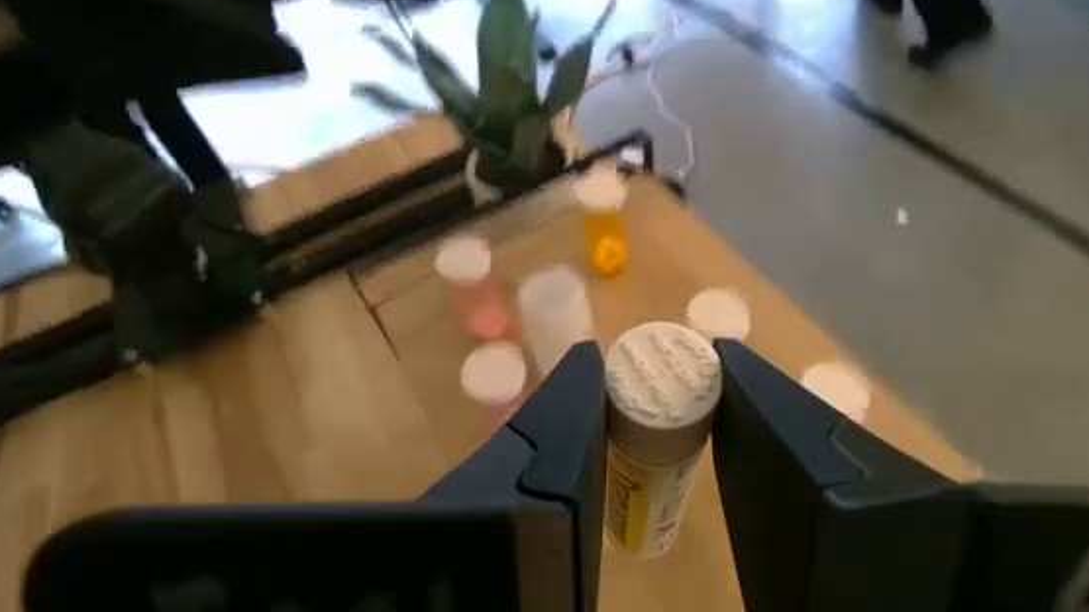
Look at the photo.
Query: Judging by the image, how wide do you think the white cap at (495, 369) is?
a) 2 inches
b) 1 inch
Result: b
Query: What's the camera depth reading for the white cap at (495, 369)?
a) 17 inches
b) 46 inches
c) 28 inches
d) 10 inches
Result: d
